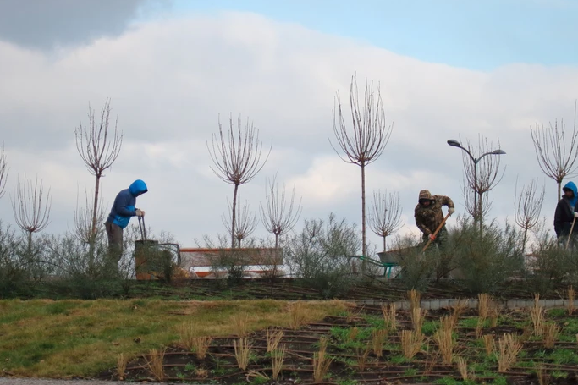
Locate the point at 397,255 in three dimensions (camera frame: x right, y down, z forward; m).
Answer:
(1.93, 1.12, 17.33)

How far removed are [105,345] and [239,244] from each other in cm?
855

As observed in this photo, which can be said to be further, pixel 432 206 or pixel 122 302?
pixel 432 206

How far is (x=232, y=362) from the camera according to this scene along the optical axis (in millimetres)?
10123

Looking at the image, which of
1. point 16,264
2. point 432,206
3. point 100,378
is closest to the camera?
point 100,378

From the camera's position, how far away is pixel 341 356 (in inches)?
400

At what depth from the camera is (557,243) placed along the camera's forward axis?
17116 millimetres

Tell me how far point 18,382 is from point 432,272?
8.74 metres

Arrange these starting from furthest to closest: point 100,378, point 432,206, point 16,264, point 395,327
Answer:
point 432,206 → point 16,264 → point 395,327 → point 100,378

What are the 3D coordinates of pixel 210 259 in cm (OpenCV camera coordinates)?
(-143, 121, 1745)

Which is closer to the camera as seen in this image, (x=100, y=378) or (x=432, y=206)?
(x=100, y=378)

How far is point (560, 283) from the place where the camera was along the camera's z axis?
16.3 meters

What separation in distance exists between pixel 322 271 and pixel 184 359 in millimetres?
5526

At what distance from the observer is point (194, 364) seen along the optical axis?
1018cm

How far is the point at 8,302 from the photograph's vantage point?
45.8 feet

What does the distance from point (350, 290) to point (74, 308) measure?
187 inches

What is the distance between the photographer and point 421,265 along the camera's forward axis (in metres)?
15.9

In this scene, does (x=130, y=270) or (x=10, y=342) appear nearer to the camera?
(x=10, y=342)

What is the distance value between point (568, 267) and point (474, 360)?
705 cm

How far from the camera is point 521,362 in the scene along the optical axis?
9.56 m

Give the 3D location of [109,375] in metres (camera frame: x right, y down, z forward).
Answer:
(-1.89, 1.92, 10.08)

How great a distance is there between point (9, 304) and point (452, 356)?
23.1 feet

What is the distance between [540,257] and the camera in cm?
1653
